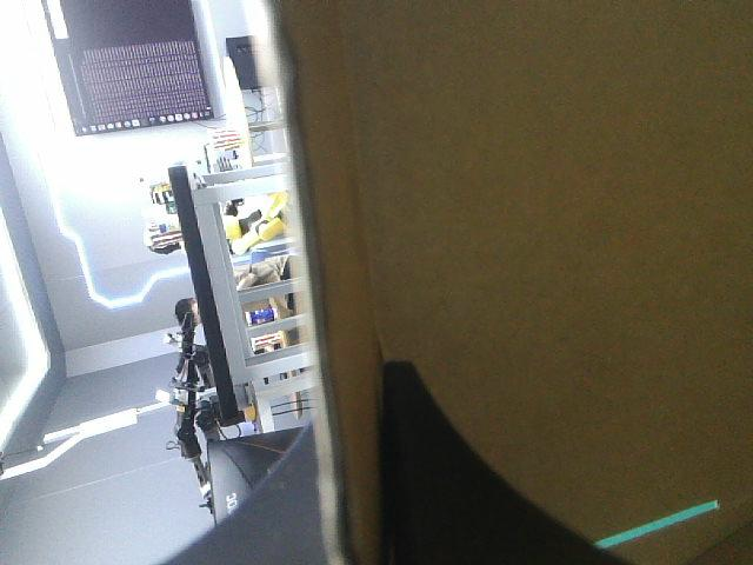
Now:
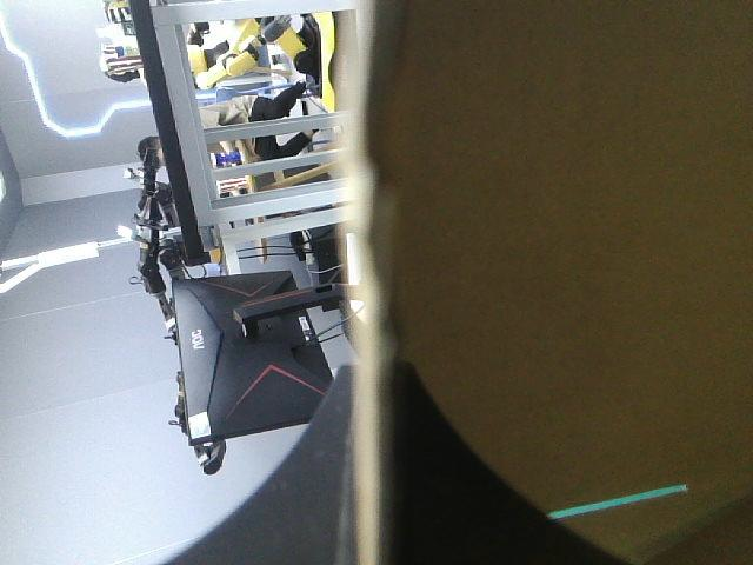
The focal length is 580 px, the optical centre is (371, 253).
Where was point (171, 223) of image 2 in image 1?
[207, 383]
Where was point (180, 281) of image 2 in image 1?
[215, 443]
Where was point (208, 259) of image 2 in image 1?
[243, 418]
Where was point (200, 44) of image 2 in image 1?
[235, 214]
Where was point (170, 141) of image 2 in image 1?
[206, 304]
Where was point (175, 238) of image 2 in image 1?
[211, 399]
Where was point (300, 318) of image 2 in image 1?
hidden
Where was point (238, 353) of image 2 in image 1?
hidden
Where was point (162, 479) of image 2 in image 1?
out of view
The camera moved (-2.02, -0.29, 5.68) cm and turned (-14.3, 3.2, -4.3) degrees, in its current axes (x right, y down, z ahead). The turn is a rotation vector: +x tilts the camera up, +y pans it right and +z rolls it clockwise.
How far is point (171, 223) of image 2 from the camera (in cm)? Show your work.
Same point in image 1: (207, 383)
Lens distortion: small
Corrected for the turn = (207, 383) rotated by (14.3, -3.2, 4.3) degrees = (171, 223)
Shift in x = 171 - 171 = 0 px, too small to triangulate
Estimated depth ≈ 179.5 cm
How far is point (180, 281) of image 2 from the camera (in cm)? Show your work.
Same point in image 1: (215, 443)
Lens distortion: small
Corrected for the turn = (215, 443) rotated by (14.3, -3.2, 4.3) degrees = (179, 281)
Shift in x = 179 - 180 = -1 px, too small to triangulate
Estimated depth ≈ 170.2 cm
